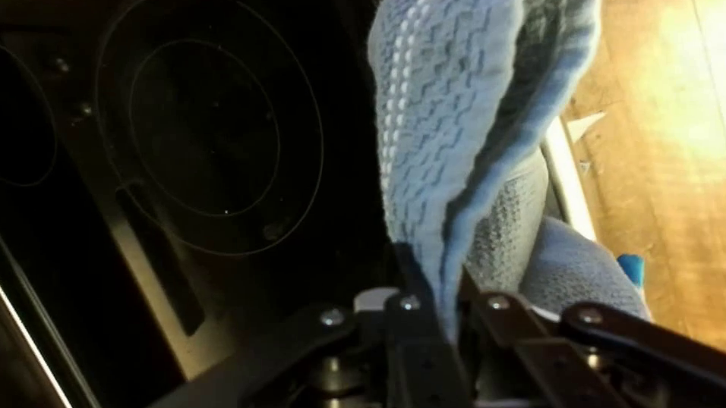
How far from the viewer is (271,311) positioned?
0.503 meters

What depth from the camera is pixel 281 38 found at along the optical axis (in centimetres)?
41.2

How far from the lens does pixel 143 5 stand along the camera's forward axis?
0.449m

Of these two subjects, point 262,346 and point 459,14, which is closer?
point 262,346

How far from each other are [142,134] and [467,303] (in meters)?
0.425

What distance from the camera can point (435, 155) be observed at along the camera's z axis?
14.5 cm

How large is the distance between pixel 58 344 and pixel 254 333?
0.969 feet

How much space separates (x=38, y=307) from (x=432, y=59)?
2.164ft

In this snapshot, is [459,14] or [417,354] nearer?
[417,354]

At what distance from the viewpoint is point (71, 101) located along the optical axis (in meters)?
0.509

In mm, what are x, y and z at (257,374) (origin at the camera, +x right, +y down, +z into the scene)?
(-19, 31, 100)

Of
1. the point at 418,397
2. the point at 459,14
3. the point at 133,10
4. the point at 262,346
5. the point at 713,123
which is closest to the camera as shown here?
the point at 418,397

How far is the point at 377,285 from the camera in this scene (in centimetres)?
44.7

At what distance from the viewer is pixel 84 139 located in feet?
1.703

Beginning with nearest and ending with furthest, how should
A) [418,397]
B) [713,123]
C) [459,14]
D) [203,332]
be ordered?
[418,397] < [459,14] < [203,332] < [713,123]

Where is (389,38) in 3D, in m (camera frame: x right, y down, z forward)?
(0.007, -0.043, 0.148)

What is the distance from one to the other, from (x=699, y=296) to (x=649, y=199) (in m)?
0.252

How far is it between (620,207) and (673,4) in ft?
1.316

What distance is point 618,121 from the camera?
1.163m

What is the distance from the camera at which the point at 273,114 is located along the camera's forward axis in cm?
43.3

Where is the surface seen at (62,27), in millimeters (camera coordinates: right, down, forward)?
(-267, -157, 486)

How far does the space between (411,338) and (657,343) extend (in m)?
0.049

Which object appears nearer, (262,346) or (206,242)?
(262,346)
